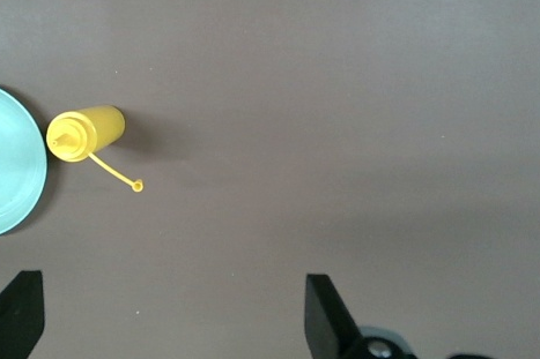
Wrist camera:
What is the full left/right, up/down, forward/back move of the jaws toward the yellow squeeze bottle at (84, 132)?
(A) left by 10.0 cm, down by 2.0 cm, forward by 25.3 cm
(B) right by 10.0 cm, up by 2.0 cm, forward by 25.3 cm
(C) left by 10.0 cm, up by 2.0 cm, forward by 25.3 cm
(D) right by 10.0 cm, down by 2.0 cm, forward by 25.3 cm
(C) left by 10.0 cm, up by 2.0 cm, forward by 25.3 cm
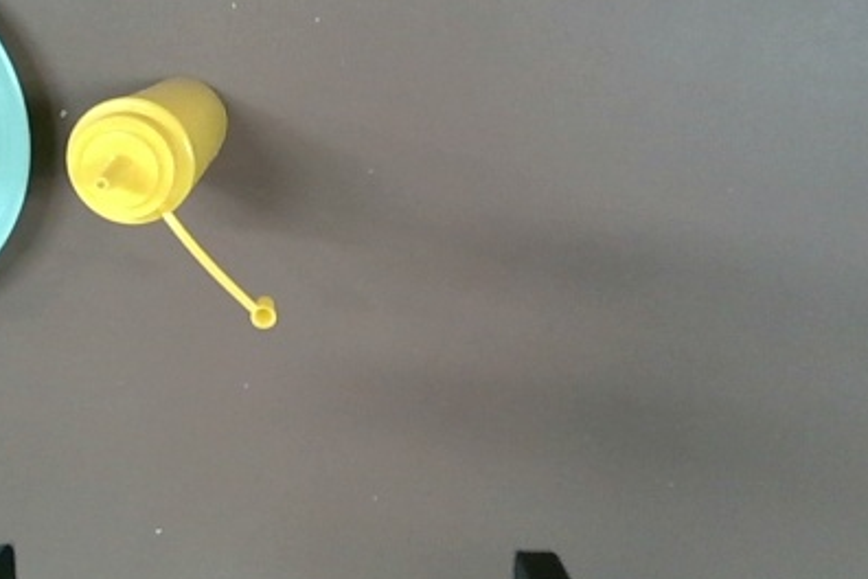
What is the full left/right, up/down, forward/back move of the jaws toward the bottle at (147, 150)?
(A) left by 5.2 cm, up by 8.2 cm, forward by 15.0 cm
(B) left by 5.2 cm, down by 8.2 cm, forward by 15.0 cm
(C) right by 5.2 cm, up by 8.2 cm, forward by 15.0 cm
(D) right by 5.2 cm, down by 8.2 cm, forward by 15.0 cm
(A) left by 5.2 cm, up by 8.2 cm, forward by 15.0 cm
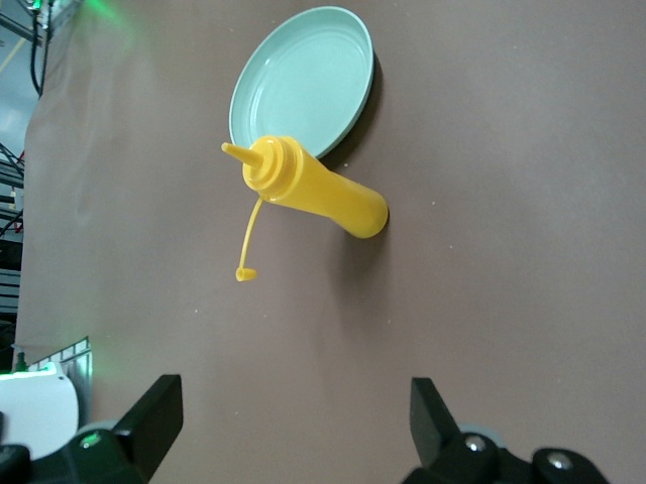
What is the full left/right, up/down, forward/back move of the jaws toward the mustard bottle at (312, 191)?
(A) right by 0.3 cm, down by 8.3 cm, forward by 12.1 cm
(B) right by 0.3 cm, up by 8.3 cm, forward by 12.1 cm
(B) right by 0.3 cm, up by 8.3 cm, forward by 12.1 cm
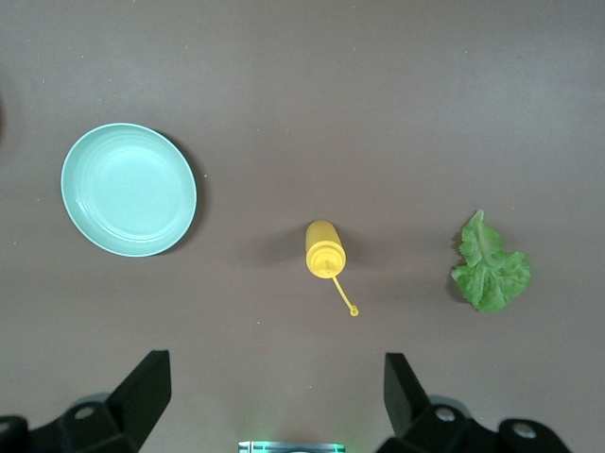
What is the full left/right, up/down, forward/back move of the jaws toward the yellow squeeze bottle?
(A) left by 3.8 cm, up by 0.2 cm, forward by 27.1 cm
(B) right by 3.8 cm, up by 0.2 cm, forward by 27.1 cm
(B) right by 3.8 cm, up by 0.2 cm, forward by 27.1 cm
